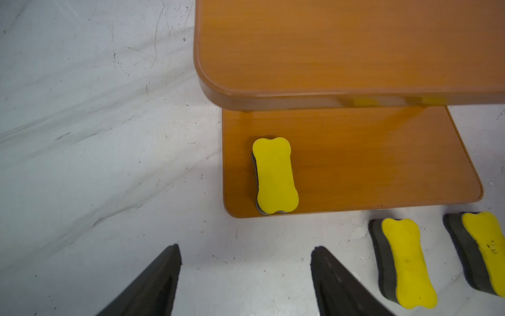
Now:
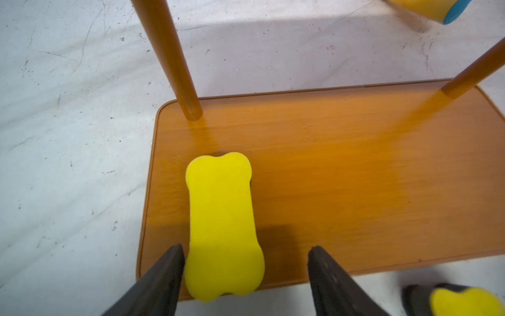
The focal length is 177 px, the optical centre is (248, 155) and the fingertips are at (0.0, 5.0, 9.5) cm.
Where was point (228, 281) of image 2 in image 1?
[280, 205]
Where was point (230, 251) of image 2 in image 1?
[281, 191]
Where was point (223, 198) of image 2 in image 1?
[275, 164]
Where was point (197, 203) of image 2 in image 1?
[261, 165]
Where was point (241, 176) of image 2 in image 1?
[285, 152]
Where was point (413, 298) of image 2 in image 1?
[374, 225]
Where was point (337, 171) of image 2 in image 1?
[340, 152]
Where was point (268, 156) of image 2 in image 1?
[297, 140]
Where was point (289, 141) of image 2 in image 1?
[311, 131]
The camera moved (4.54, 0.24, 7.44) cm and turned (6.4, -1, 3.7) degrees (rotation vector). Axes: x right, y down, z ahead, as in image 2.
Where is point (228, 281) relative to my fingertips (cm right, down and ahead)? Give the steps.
Same point in image 1: (280, 205)
Lens distortion: small
Corrected for the turn = (280, 205) rotated by (-6.4, 1, -3.7) degrees = (288, 225)
Disparity in x = 288 - 228 = 60 px
Pixels from centre = 288 - 248 = 40 px
Depth = (focal length * move right - pixels from centre * move ahead) / disparity = (177 * 4.54 - 40 * 7.44) / 60 = (803.58 - 297.6) / 60 = 505.98 / 60 = 8.4 cm
Right of the camera ~ -1.0 cm
Down from the camera ~ 5.6 cm
From the fingertips = (right, down, depth) - fingertips = (-1.0, 5.6, 8.4) - (0.0, 5.0, 9.5) = (-1.0, 0.6, -1.1) cm
Between the fingers? yes
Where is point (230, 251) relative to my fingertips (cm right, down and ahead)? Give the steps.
Same point in image 1: (281, 191)
Lens distortion: small
Corrected for the turn = (281, 191) rotated by (-6.4, 1, -3.7) degrees = (288, 210)
Disparity in x = 288 - 230 = 58 px
Pixels from centre = 288 - 248 = 40 px
Depth = (focal length * move right - pixels from centre * move ahead) / disparity = (177 * 4.54 - 40 * 7.44) / 58 = (803.58 - 297.6) / 58 = 505.98 / 58 = 8.7 cm
Right of the camera ~ -0.9 cm
Down from the camera ~ 4.4 cm
From the fingertips = (right, down, depth) - fingertips = (-0.9, 4.4, 8.7) - (0.0, 5.0, 9.5) = (-0.9, -0.6, -0.8) cm
Between the fingers? yes
